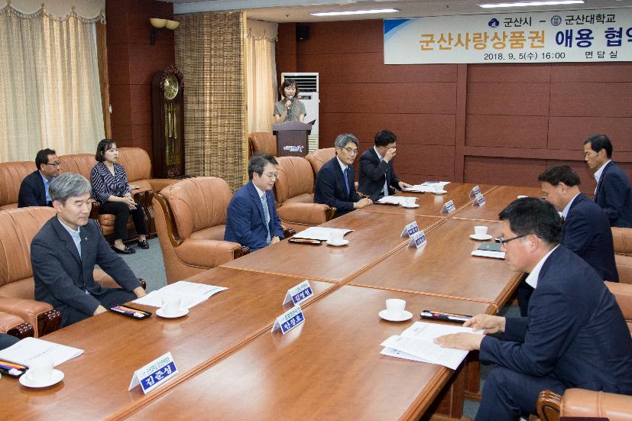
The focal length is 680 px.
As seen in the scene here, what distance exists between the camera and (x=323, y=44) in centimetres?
1103

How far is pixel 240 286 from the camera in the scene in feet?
10.4

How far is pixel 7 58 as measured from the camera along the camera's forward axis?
7.21 meters

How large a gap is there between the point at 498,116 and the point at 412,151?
135cm

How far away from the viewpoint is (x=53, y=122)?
25.6 feet

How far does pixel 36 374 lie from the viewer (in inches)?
80.6

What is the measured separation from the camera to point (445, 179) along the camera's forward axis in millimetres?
10452

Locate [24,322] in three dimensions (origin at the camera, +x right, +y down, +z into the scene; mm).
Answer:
(-1351, 517, 3095)

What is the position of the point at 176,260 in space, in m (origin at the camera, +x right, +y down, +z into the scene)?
(-0.95, 0.34, 4.62)

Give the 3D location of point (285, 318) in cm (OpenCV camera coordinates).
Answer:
(-12, 41, 259)

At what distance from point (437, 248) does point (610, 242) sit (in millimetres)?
927

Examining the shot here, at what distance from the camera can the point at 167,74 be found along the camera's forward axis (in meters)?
8.57

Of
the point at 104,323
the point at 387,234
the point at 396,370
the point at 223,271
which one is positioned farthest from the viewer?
the point at 387,234

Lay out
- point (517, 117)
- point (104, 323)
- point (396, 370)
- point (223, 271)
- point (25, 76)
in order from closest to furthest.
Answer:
point (396, 370), point (104, 323), point (223, 271), point (25, 76), point (517, 117)

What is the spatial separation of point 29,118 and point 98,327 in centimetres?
561

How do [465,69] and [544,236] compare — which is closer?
[544,236]

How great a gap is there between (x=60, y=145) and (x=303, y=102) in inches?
166

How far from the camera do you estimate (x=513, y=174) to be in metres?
10.2

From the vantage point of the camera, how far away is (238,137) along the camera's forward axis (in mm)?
8882

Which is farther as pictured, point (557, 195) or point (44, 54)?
point (44, 54)

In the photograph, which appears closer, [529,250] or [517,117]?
[529,250]

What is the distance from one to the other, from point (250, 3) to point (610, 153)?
4977 millimetres

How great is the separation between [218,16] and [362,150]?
10.9ft
